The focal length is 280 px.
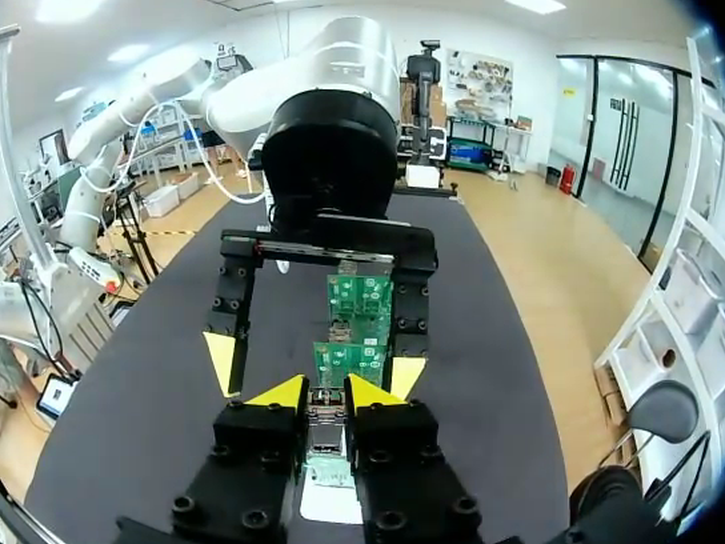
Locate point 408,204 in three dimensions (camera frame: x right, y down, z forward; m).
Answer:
(0.123, -0.178, 0.725)

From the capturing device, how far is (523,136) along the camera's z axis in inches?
140.03

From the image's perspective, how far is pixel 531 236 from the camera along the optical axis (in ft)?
7.010

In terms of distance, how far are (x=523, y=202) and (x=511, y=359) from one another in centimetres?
307.4

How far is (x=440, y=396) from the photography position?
0.301 m

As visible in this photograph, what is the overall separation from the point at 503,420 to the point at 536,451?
0.203ft

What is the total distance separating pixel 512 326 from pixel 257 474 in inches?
16.46

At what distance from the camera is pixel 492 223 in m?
2.294

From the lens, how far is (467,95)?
3309 millimetres

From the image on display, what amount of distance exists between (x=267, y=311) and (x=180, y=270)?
0.249 meters

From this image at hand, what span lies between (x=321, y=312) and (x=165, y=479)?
317 mm

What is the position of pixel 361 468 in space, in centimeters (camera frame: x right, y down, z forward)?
(0.1, 5.9, 7.0)

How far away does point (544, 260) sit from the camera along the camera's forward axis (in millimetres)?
1852

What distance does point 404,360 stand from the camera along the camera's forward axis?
14.8cm

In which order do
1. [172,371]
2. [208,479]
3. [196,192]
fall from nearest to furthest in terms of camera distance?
[208,479]
[172,371]
[196,192]

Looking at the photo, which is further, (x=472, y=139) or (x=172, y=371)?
(x=472, y=139)

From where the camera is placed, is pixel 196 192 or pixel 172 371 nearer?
pixel 172 371

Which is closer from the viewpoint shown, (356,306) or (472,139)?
(356,306)

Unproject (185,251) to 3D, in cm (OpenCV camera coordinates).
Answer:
(-39.6, -4.9, 54.5)

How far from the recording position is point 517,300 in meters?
1.510

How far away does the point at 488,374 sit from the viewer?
32.2cm

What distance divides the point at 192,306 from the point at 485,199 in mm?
2969

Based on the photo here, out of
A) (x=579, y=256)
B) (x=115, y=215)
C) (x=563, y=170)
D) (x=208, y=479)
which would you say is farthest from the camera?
(x=563, y=170)
